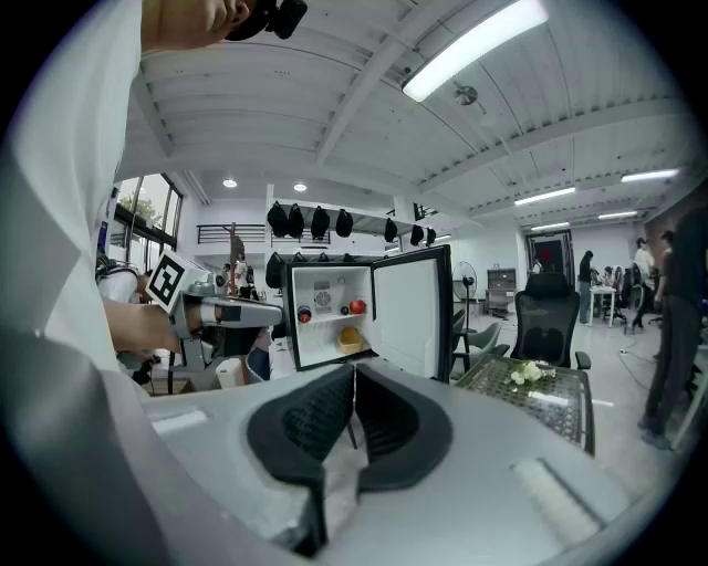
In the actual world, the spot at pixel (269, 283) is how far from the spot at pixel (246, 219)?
508.4 centimetres
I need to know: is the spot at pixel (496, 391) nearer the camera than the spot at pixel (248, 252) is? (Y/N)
Y
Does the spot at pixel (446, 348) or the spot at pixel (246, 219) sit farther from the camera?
the spot at pixel (246, 219)
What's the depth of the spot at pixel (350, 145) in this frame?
184.1 centimetres
